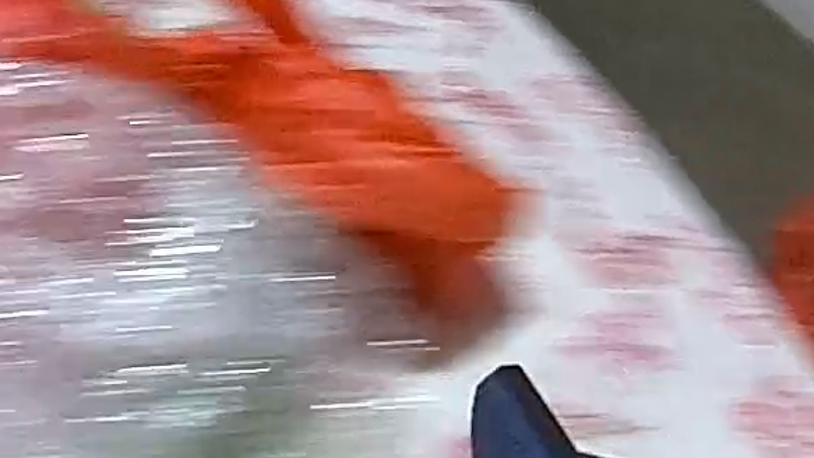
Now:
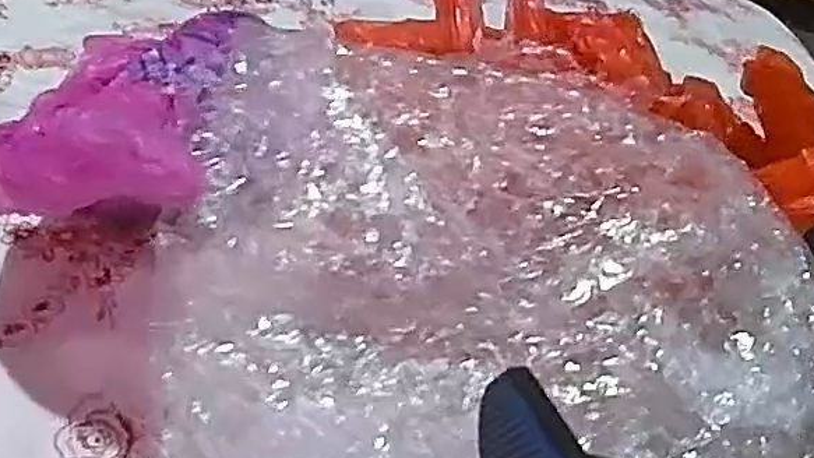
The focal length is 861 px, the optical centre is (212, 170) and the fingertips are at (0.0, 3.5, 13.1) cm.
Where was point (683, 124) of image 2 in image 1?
[55, 60]
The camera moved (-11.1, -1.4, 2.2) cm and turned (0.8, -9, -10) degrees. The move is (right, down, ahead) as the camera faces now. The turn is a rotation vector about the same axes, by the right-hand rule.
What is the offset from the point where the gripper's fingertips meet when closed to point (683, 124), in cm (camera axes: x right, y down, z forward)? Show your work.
Same point in image 1: (55, 60)
Lens distortion: too large to triangulate
Estimated depth ≈ 19.3 cm
Right of the camera ≈ 11.9 cm
Down from the camera ≈ -1.1 cm
From the fingertips = (right, down, depth) - fingertips = (11.9, -1.1, 19.3) - (0.0, 3.5, 13.1) = (11.9, -4.6, 6.2) cm
Between the fingers? no
